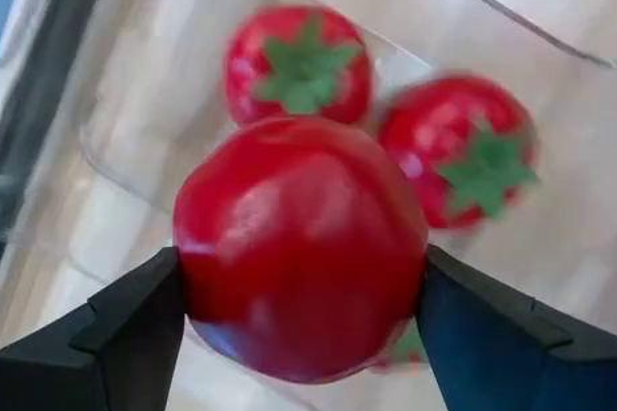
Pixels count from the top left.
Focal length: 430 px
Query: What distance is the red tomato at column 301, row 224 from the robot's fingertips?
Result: About 2.4 centimeters straight-line.
